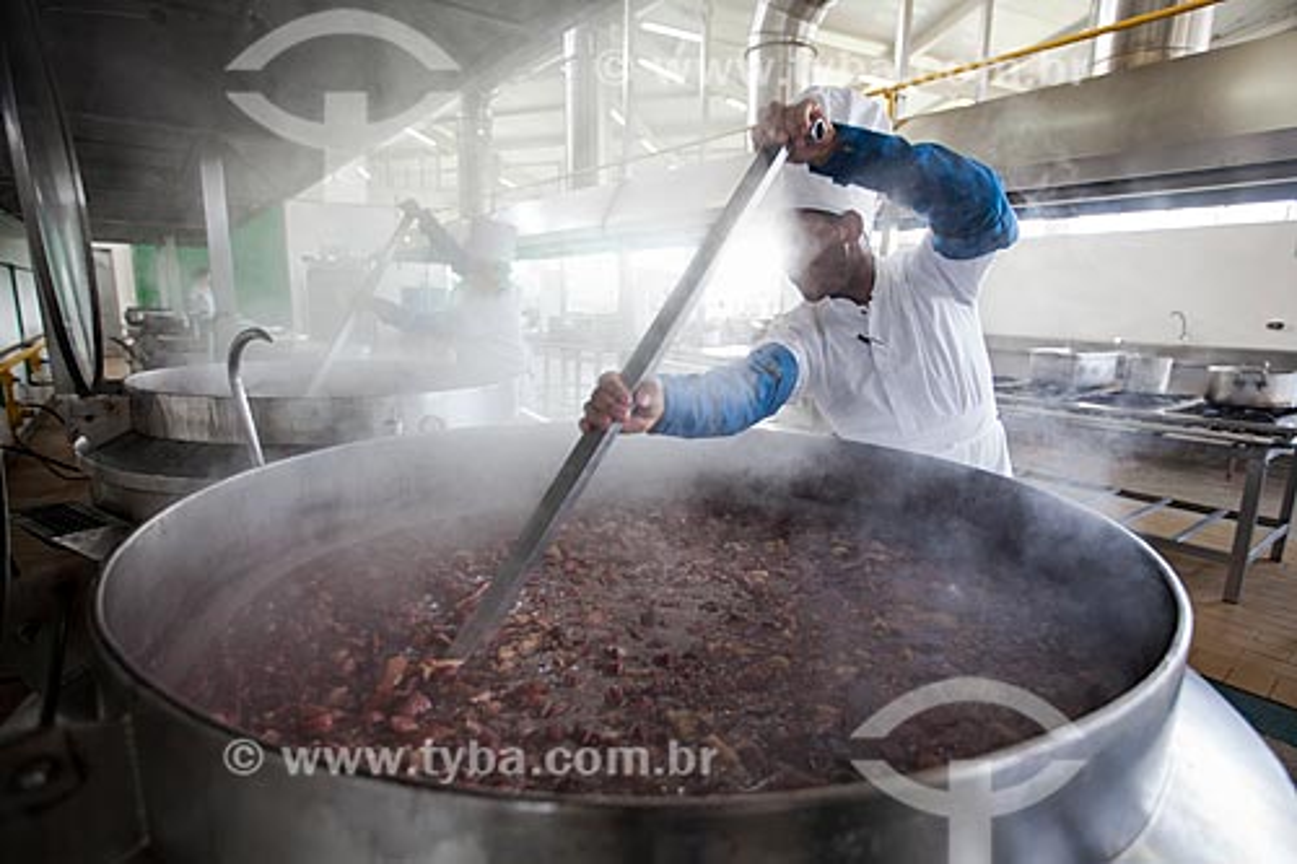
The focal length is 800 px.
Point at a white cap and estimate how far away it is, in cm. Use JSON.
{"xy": [821, 185], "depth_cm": 160.8}
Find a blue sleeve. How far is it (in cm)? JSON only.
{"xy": [929, 188], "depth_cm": 141.5}
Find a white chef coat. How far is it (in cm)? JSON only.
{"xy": [904, 361], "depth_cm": 169.1}
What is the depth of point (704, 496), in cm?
195.1
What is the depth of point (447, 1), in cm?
151.8
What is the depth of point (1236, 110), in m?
1.937
